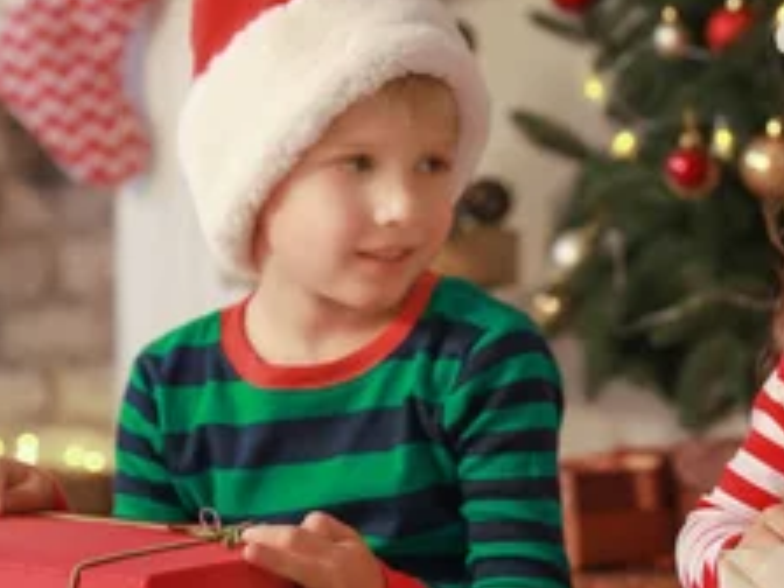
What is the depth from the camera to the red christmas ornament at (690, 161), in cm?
276.8
